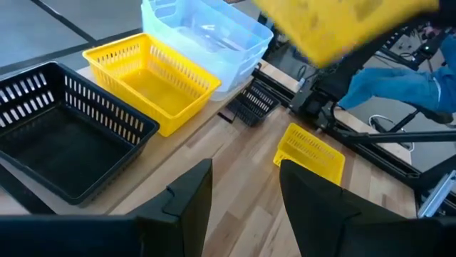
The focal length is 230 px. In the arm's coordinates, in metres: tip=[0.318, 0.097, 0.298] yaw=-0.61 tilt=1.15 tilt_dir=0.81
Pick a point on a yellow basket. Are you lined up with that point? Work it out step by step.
Yellow basket: pixel (153, 82)
Where the gripper would land if lowered vertically: below the picture
Gap right in the picture ≈ -0.092 m
Gap up in the picture ≈ 0.263 m
Picture right, in the arm's axes = (cos(yaw), sin(yaw)) = (cos(-0.61), sin(-0.61)) = (0.820, -0.573)
Picture up, in the arm's axes = (-sin(yaw), cos(yaw)) = (0.573, 0.820)
Move = gap right × picture right + gap up × picture up = -0.092 × (0.820, -0.573) + 0.263 × (0.573, 0.820) = (0.075, 0.268) m
Goal = tip + move = (0.318, 0.097) + (0.075, 0.268) = (0.393, 0.365) m
Length of the move = √(0.075² + 0.268²) = 0.278 m
Lined up (within 0.02 m)? 0.278 ≥ 0.02, so no
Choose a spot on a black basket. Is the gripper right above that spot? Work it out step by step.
Black basket: pixel (65, 143)
Where the gripper would land if lowered vertically: below the picture
Gap right in the picture ≈ -0.160 m
Gap up in the picture ≈ 0.113 m
Picture right, in the arm's axes = (cos(yaw), sin(yaw)) = (cos(-0.61), sin(-0.61)) = (0.820, -0.573)
Picture up, in the arm's axes = (-sin(yaw), cos(yaw)) = (0.573, 0.820)
Move = gap right × picture right + gap up × picture up = -0.160 × (0.820, -0.573) + 0.113 × (0.573, 0.820) = (-0.066, 0.184) m
Goal = tip + move = (0.318, 0.097) + (-0.066, 0.184) = (0.252, 0.281) m
Length of the move = √((-0.066)² + 0.184²) = 0.195 m
Lined up (within 0.02 m)? 0.195 ≥ 0.02, so no
